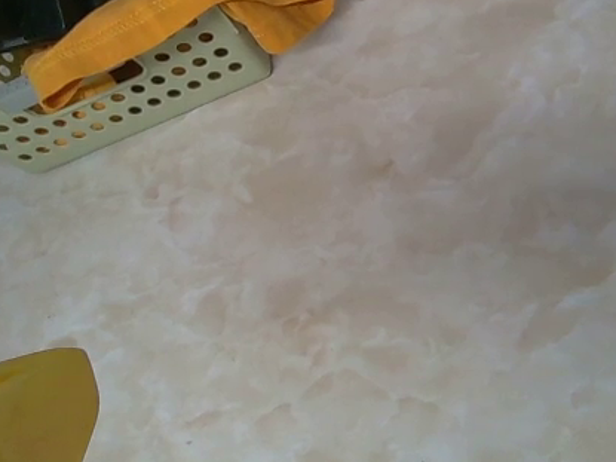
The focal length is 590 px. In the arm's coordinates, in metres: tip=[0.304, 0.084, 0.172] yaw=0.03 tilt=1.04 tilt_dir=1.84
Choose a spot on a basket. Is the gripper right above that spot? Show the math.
Basket: at (211, 60)
Where the gripper would land: (536, 454)
Offset right in the picture ≈ -0.154 m
Offset up in the picture ≈ 0.210 m
Picture right, in the arm's axes = (cos(yaw), sin(yaw)) = (cos(0.03), sin(0.03)) = (1.000, 0.030)
Picture up, in the arm's axes = (-sin(yaw), cos(yaw)) = (-0.030, 1.000)
Move = offset right * picture right + offset up * picture up = -0.154 * (1.000, 0.030) + 0.210 * (-0.030, 1.000) = (-0.160, 0.205) m
Target = tip + move = (0.304, 0.084) + (-0.160, 0.205) = (0.144, 0.289) m
Distance to move = sqrt((-0.160)^2 + 0.205^2) = 0.260 m
Lined up (within 0.02 m)? 0.260 >= 0.02, so no
